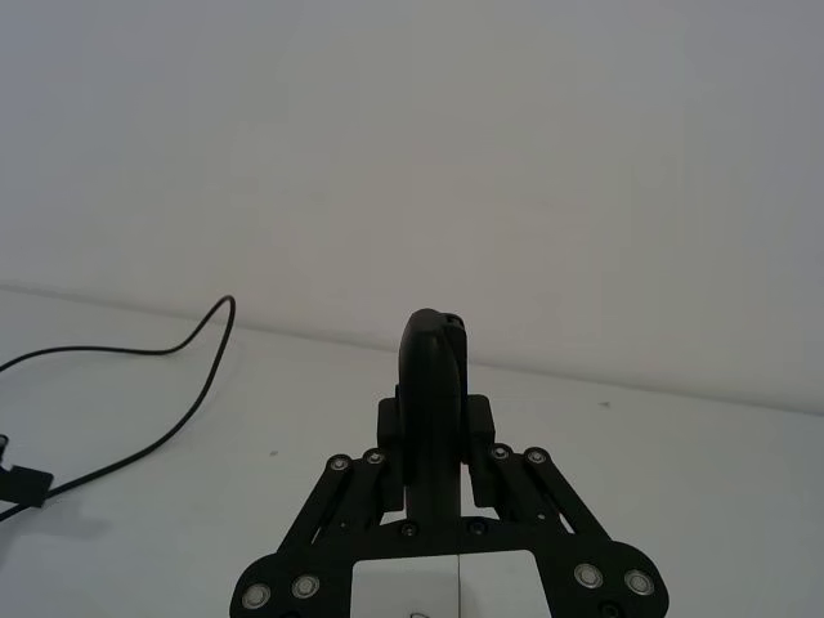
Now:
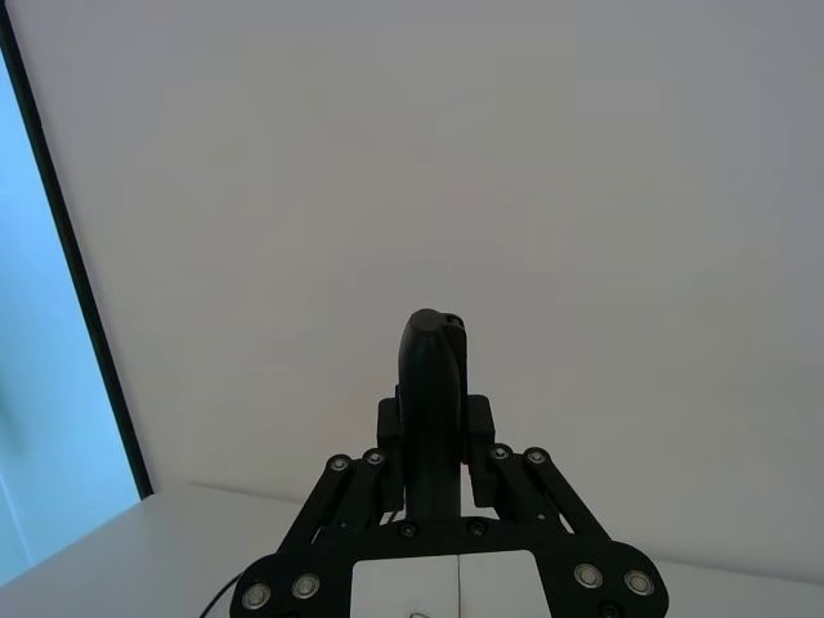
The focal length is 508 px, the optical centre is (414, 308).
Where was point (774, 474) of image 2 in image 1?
[575, 289]
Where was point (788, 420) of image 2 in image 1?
[597, 239]
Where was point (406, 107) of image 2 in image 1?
out of view
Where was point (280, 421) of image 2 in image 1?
[93, 210]
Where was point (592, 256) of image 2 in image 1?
[455, 46]
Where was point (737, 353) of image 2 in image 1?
[569, 170]
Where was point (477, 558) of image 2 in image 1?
on the gripper
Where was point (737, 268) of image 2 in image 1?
[586, 80]
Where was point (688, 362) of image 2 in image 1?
[525, 175]
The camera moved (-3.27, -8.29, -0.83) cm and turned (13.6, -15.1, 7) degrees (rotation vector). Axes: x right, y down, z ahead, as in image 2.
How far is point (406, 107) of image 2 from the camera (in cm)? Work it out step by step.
Match in image 1: out of view, so can't triangulate
Estimated depth: about 50.2 cm
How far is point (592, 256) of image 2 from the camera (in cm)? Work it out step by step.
Match in image 1: (455, 46)
Lens distortion: small
With the camera's turn undone = (455, 46) rotated by (-13.6, 15.1, -7) degrees = (561, 165)
Shift in y = 165 - 256 = -91 px
Pixels from centre = 165 - 308 = -143 px
Depth = (focal length * move down - pixels from centre * move ahead) / shift = (508 * (-8.29) - (-143) * (-0.83)) / (-91) = (-4211.32 - 118.69) / (-91) = -4330.01 / (-91) = 47.6 cm
